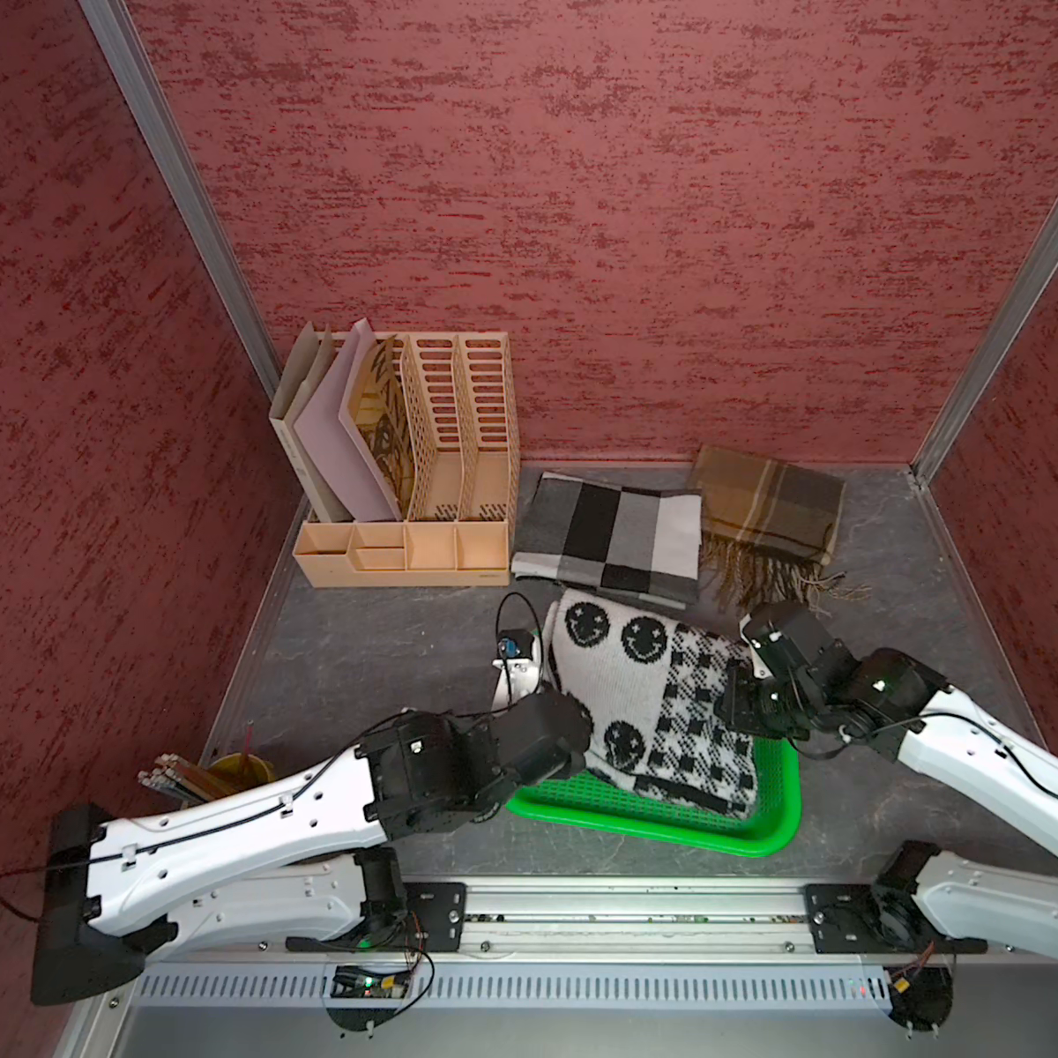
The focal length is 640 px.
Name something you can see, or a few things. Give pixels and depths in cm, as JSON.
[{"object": "lilac folder", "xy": [346, 470], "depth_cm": 99.0}, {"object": "beige folder", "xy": [324, 506], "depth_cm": 99.3}, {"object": "yellow patterned book", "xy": [378, 416], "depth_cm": 100.9}]
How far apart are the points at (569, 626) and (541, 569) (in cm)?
21.8
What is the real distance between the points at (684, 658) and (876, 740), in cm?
30.2
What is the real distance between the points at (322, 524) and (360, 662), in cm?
22.9
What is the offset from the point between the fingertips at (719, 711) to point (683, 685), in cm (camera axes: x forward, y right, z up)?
1.2, -4.2, 2.8
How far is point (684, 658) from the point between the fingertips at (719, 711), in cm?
7.6
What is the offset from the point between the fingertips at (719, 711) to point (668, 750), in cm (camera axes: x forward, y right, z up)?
-1.8, -6.5, -4.2
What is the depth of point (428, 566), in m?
1.028
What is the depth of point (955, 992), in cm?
71.4
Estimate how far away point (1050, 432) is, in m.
0.940
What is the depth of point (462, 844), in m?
0.809
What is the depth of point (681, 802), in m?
0.771
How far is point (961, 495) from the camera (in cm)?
116.3
